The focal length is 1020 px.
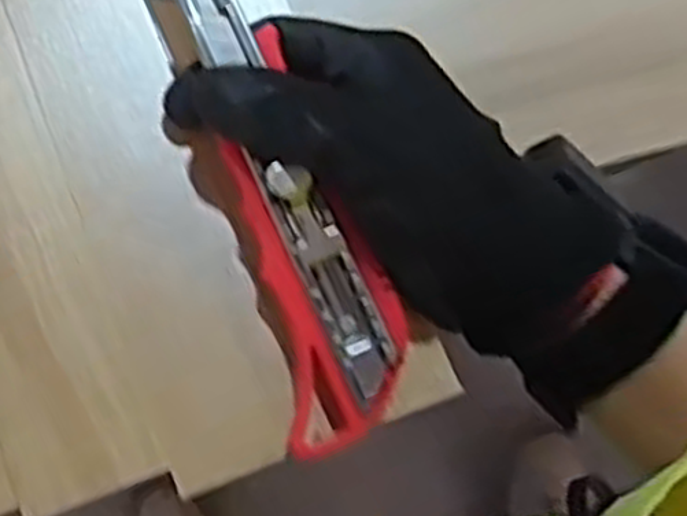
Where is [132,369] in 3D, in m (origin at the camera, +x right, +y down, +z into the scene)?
(-0.070, 0.037, 0.336)

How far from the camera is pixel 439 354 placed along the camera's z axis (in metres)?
0.352

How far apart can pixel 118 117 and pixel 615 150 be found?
0.972 ft

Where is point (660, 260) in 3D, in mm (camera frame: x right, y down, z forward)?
(97, -1, 344)

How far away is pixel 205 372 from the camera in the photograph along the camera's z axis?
1.117 feet

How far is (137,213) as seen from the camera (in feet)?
1.139

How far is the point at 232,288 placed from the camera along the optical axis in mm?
348

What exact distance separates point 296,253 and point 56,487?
0.108 meters

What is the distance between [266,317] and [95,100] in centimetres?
9.8

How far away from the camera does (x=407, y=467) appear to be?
105.4 centimetres

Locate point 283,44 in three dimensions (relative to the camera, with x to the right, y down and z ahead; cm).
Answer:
(-2.1, -7.2, 34.1)

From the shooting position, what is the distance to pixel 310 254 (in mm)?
335

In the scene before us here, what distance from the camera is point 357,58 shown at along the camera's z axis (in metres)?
0.342

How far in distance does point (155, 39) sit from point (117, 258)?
0.082 metres

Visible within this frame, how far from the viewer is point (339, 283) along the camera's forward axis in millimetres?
337

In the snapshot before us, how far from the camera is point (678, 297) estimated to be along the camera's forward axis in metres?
0.344
